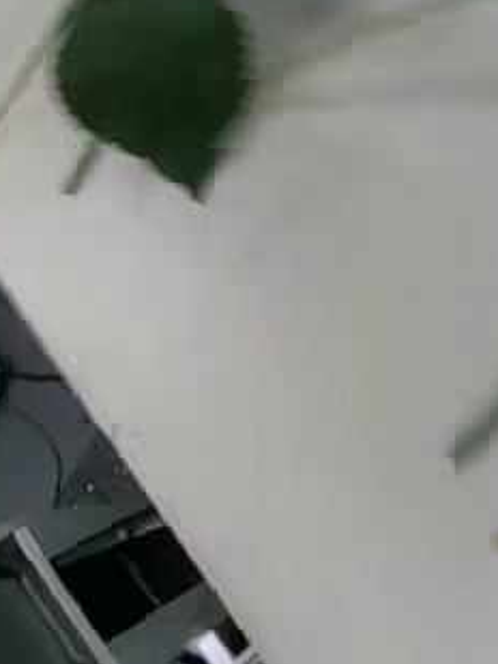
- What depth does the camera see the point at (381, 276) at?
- about 34.6 centimetres
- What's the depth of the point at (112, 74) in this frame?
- about 35.7 centimetres
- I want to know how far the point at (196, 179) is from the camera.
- about 39.0 centimetres
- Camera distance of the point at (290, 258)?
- about 36.8 centimetres
